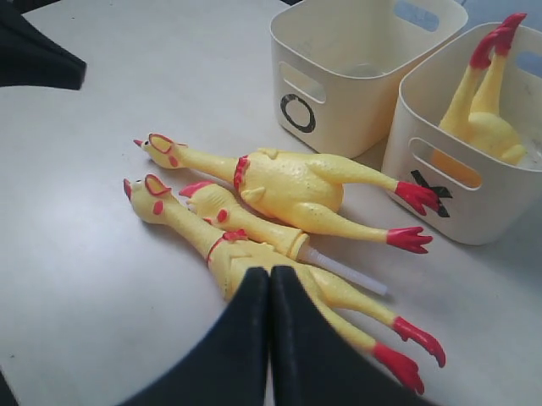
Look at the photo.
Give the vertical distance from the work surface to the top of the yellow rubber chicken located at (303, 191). 9.4 centimetres
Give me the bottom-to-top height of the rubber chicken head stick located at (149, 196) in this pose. 5.3 centimetres
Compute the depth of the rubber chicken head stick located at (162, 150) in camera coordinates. 51.9 centimetres
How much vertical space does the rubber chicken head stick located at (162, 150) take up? 5.2 centimetres
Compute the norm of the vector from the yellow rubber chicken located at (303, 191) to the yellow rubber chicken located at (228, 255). 10.9 centimetres
